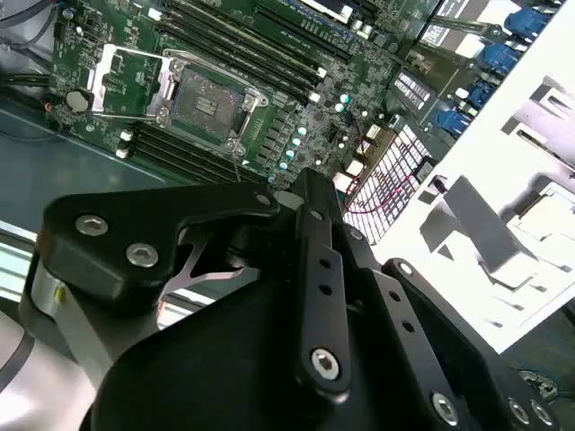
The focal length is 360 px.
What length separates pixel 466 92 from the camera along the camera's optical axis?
0.22m

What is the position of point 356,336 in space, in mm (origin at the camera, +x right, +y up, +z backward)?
(17, -29, -84)

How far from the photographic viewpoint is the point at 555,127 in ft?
1.15

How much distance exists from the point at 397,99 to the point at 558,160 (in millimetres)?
210

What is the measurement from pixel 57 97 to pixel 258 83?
0.643 ft

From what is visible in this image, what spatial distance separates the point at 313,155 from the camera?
36.3cm

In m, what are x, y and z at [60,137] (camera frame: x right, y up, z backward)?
(-0.226, 0.076, -0.354)

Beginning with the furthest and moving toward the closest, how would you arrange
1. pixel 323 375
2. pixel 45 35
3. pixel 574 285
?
pixel 574 285 > pixel 45 35 > pixel 323 375

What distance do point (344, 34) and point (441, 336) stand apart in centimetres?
27.7

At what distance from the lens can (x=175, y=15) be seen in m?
0.30

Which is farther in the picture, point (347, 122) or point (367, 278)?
point (347, 122)

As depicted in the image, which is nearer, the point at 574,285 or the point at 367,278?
the point at 367,278

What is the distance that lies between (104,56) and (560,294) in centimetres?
59.5

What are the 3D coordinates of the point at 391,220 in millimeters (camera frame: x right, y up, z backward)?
(69, -4, -232)

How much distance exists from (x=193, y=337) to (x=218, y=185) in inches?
2.20

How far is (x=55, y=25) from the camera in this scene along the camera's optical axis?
1.007 feet

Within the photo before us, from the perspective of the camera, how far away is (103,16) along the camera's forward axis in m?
0.30

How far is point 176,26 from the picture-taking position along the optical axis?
302mm

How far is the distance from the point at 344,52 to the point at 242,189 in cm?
24.2

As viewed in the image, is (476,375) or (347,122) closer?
(476,375)

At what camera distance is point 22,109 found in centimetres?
35.8

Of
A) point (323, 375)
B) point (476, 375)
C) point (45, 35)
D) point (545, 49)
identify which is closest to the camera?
point (323, 375)

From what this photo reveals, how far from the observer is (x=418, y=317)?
0.10 m
